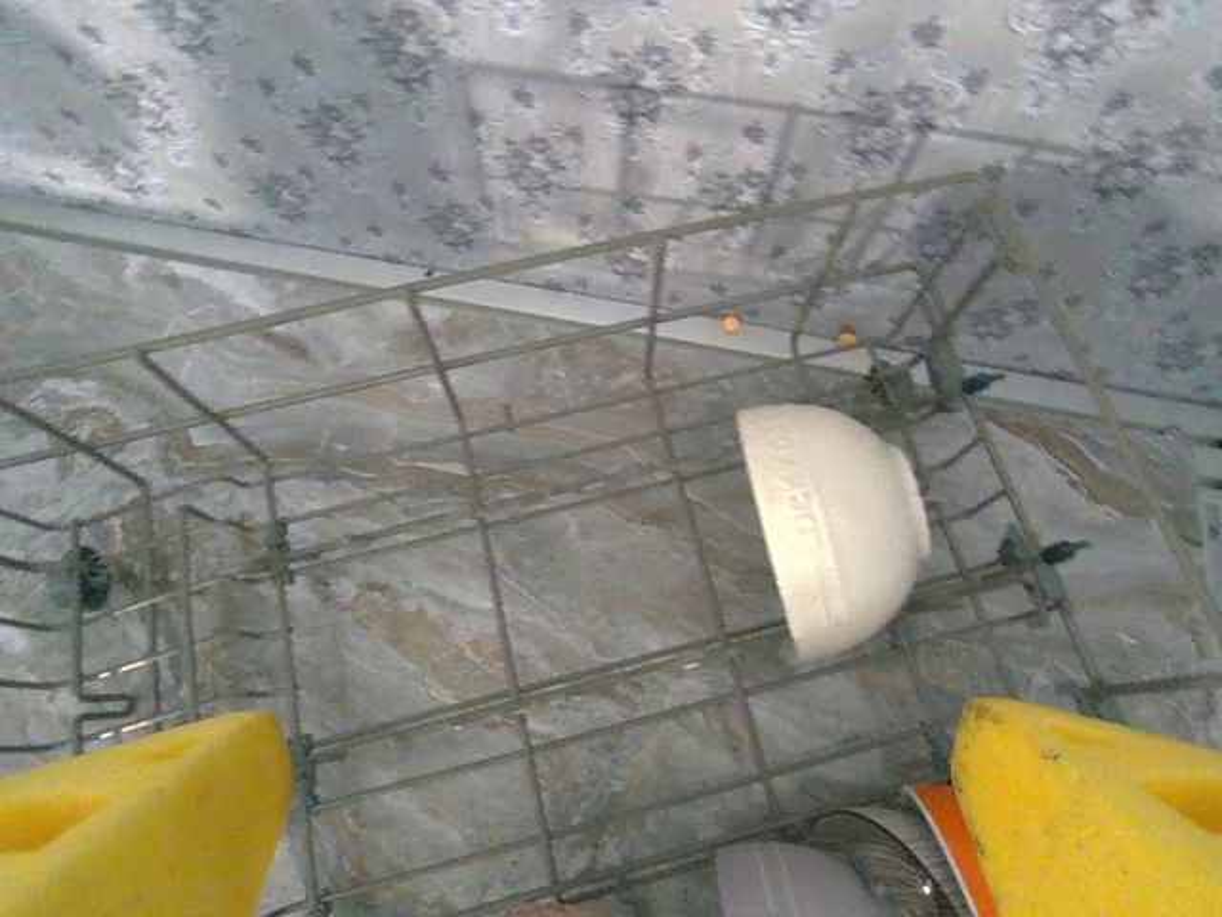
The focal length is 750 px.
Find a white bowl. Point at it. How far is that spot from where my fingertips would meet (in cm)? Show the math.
Where the fingertips would meet: at (621, 741), depth ≈ 9.3 cm
White bowl: at (833, 526), depth ≈ 28.1 cm
Forward = object depth − fingertip depth = 28.1 − 9.3 = 18.8 cm
Right of the fingertips ≈ 8.2 cm
Down from the fingertips ≈ -1.0 cm
Straight-line distance = √(forward² + right² + down²) = √(18.8² + 8.2² + (-1.0)²) = 20.5 cm
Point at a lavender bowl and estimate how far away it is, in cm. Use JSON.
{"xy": [783, 883], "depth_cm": 27.1}
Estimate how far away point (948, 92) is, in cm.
32.1
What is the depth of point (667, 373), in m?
0.477
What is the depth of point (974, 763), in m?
0.090
